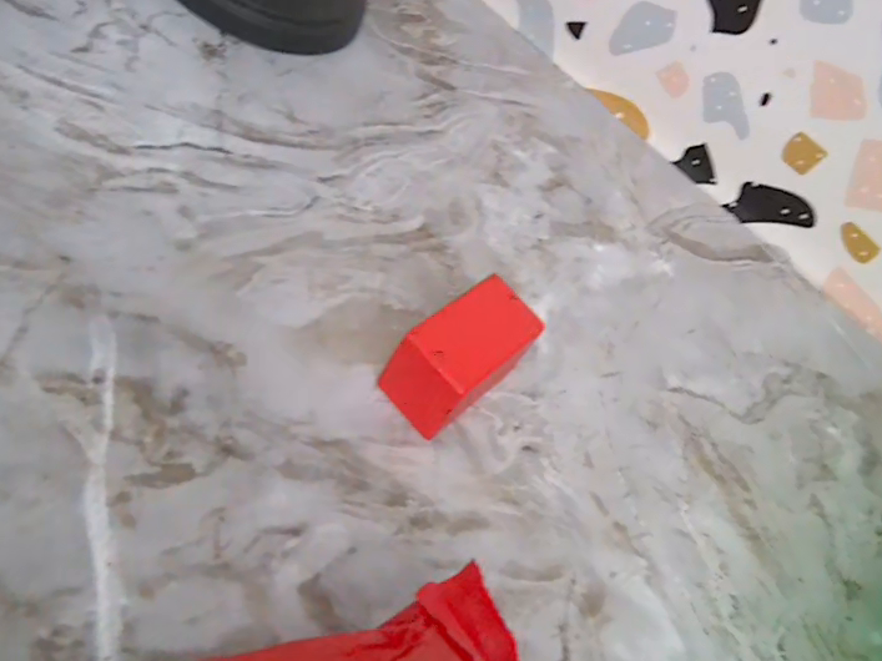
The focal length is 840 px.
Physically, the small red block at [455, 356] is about 2.3 inches in length.
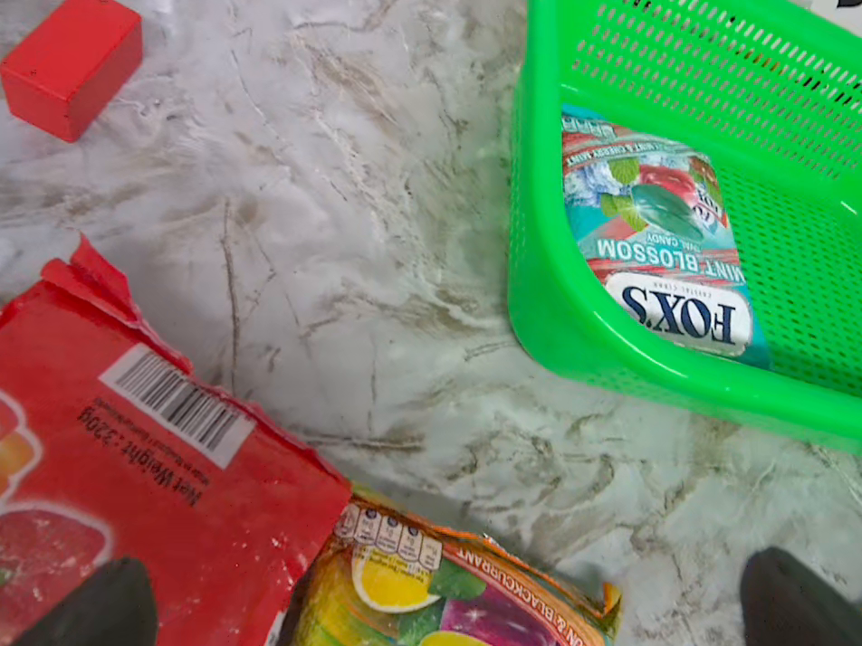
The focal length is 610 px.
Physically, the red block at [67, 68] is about 2.4 inches in length.
